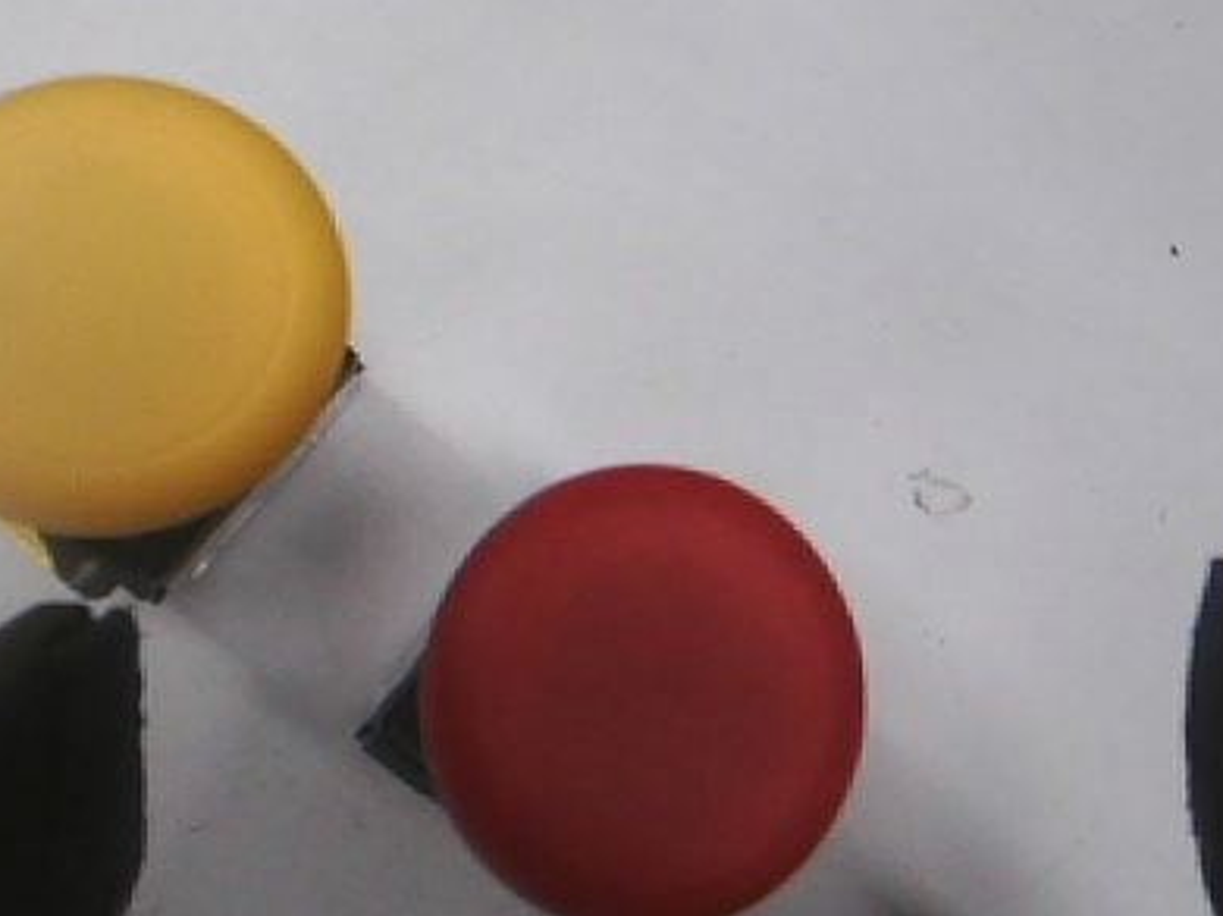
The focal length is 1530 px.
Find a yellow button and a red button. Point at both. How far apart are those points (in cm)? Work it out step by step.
Yellow button: pixel (98, 315), depth: about 12.6 cm
Red button: pixel (644, 660), depth: about 13.0 cm
Offset across the image: about 5.3 cm
Depth offset = 13.0 - 12.6 = 0.4 cm
Distance = sqrt(offset across the image^2 + depth offset^2) = sqrt(5.3^2 + 0.4^2) = 5.3 cm
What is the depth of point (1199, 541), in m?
0.227
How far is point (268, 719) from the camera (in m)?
0.192
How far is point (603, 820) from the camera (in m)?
0.127
